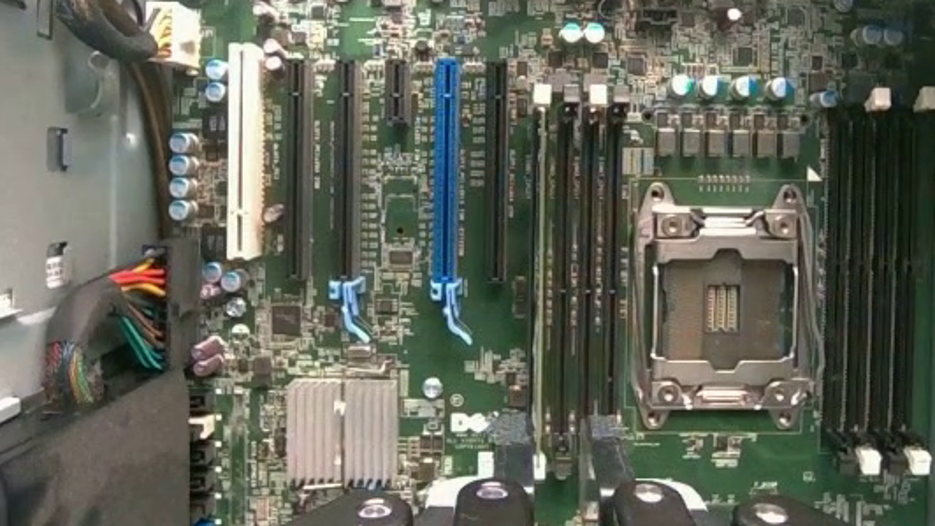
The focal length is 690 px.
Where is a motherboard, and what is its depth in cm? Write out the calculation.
Position in the image: (478, 192)
Edge pixels: (184, 232), (932, 235)
Size in pixels = sqrt((932 - 184)^2 + (235 - 232)^2) = 748 px
Physical size ≈ 31.7 cm
Depth = focal length * physical size / size in pixels = 690 * 31.7 / 748 = 29.2 cm
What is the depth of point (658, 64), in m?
0.291
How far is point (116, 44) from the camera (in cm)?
23.1
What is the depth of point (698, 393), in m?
0.288
